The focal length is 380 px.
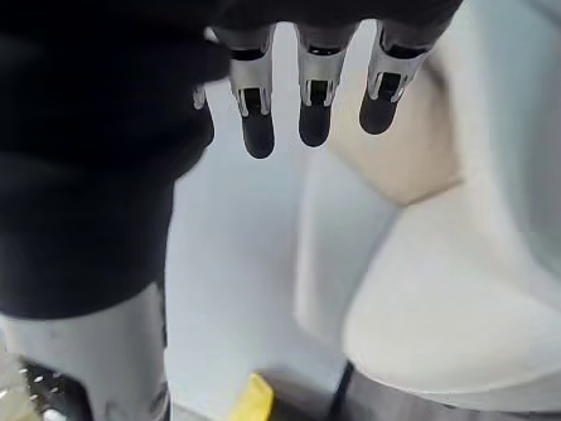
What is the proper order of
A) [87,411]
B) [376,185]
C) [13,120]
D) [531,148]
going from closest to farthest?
[13,120] → [87,411] → [531,148] → [376,185]

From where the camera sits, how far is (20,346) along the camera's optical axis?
4.43 inches

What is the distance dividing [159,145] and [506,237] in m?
0.518

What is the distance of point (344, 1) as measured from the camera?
7.9 centimetres

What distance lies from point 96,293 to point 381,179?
836mm

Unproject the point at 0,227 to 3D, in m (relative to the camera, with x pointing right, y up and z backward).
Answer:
(-0.053, -0.003, -0.071)

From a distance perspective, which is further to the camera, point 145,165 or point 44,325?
point 44,325

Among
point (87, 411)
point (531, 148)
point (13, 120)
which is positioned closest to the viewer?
point (13, 120)

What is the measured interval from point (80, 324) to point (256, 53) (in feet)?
0.450

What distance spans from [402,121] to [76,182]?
872 millimetres

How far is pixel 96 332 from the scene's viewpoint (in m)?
0.111

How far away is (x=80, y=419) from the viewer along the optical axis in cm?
13.1

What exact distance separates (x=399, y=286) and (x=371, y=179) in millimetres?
262

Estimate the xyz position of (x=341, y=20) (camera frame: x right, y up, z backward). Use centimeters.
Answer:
(1.3, 4.2, -8.6)

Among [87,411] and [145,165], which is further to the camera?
[87,411]

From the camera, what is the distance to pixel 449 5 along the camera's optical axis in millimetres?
87

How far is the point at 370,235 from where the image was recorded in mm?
934

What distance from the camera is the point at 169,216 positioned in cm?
8.6

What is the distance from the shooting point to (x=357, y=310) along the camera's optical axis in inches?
35.29

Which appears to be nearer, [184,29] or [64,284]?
[184,29]

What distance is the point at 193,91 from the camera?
69 mm

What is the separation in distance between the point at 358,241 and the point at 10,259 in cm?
89.5

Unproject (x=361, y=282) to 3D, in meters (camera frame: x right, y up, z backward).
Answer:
(0.198, -0.179, -0.929)
